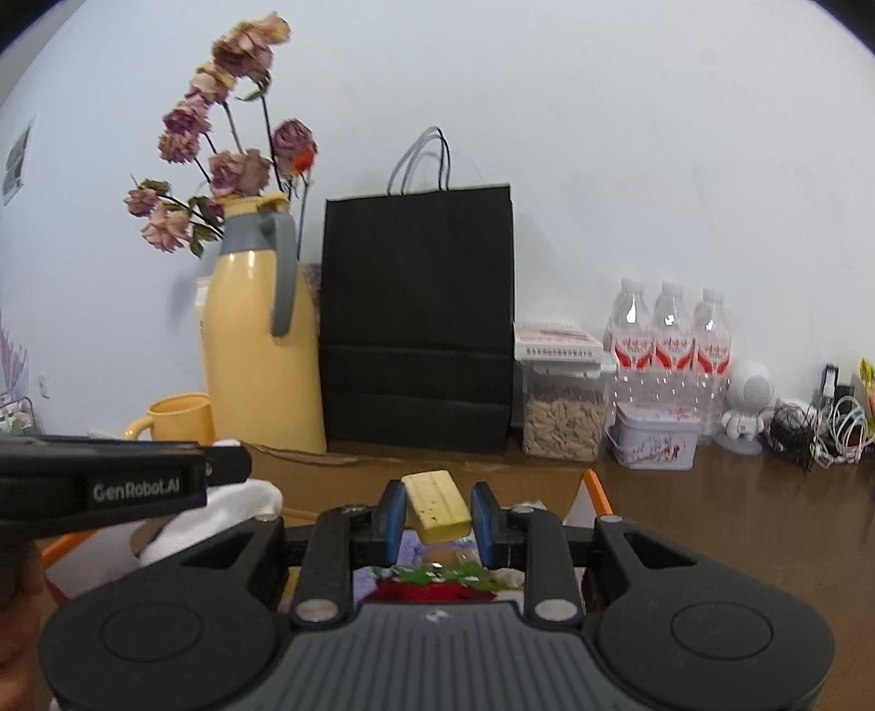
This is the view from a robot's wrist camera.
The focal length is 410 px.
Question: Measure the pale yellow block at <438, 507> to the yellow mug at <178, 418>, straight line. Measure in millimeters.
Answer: about 412 mm

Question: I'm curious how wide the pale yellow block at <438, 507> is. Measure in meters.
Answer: about 0.017 m

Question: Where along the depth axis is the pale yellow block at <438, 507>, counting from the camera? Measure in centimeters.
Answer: about 13.1 cm

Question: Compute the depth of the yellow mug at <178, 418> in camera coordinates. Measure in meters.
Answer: about 0.407 m

